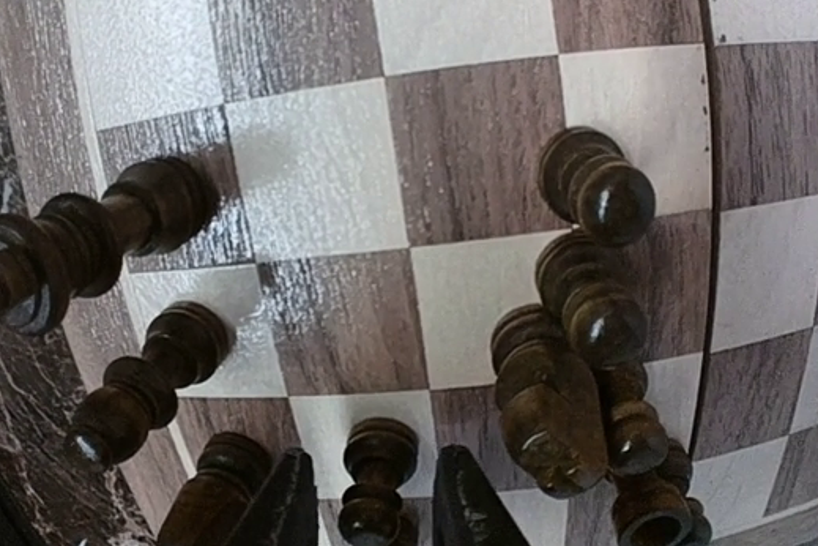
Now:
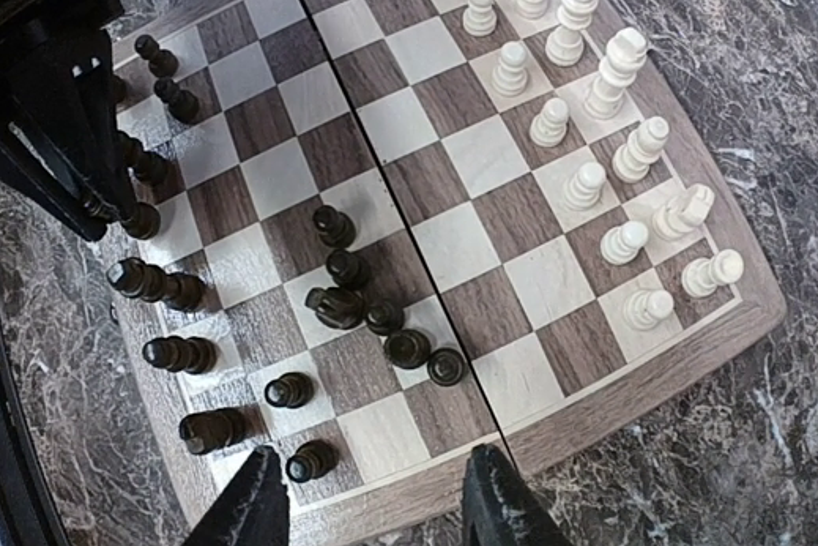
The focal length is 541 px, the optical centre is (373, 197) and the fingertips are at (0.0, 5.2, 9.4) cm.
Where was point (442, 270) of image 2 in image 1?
[733, 318]
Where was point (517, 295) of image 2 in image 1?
[801, 380]
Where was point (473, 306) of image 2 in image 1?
[742, 385]
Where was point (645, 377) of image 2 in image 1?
out of view
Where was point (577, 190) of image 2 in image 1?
out of view
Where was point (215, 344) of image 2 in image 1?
[229, 327]
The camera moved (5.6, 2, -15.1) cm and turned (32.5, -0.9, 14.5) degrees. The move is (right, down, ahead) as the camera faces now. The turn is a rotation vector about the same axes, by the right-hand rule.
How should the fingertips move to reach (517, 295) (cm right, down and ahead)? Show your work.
Same point in image 1: (801, 380)
Lens distortion: too large to triangulate
Estimated depth: about 21.3 cm
Right of the camera: about 5.9 cm
Down from the camera: about 4.0 cm
Offset = (right, down, depth) - fingertips = (5.9, 4.0, 21.3) - (0.0, 5.2, 9.4) = (5.9, -1.2, 11.9) cm
Between the fingers? no
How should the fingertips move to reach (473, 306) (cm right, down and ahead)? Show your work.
Same point in image 1: (742, 385)
Lens distortion: too large to triangulate
Estimated depth: about 21.4 cm
Right of the camera: about 4.1 cm
Down from the camera: about 4.4 cm
Offset = (right, down, depth) - fingertips = (4.1, 4.4, 21.4) - (0.0, 5.2, 9.4) = (4.1, -0.8, 12.0) cm
Between the fingers? no
